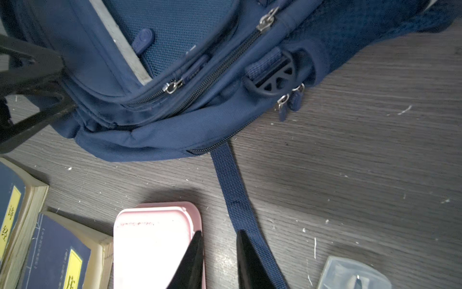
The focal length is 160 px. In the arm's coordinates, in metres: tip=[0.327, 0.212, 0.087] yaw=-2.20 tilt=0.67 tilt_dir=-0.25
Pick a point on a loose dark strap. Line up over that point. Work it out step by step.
Loose dark strap: at (235, 200)
Spot straight below the gripper: (244, 211)
Offset right in the picture ≈ -0.010 m
Offset up in the picture ≈ 0.010 m
Picture right, in the arm's axes = (cos(yaw), sin(yaw)) = (cos(-2.20), sin(-2.20)) = (-0.589, -0.808)
Picture up, in the arm's axes = (-sin(yaw), cos(yaw)) = (0.808, -0.589)
Move = offset right · picture right + offset up · picture up = -0.010 · (-0.589, -0.808) + 0.010 · (0.808, -0.589) = (0.014, 0.002) m
New position = tip + move = (0.327, 0.212) + (0.014, 0.002) = (0.341, 0.214) m
Length of the move = √(0.014² + 0.002²) = 0.014 m
Lined up already (within 0.02 m)? 0.014 < 0.02, so yes
